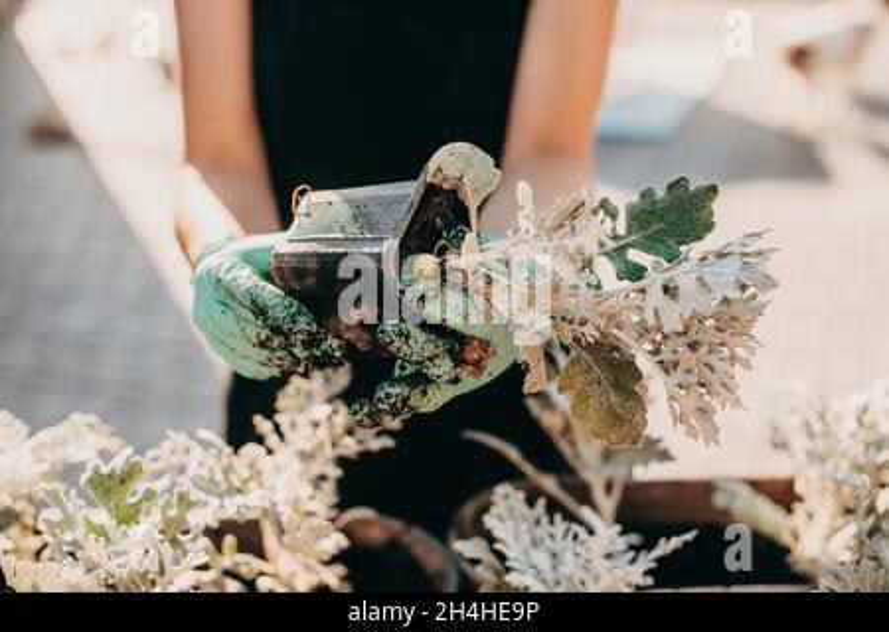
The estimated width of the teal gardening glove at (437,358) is 111 mm.
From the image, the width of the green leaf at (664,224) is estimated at 46 mm.
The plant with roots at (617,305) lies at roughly 1158 mm from the camera.
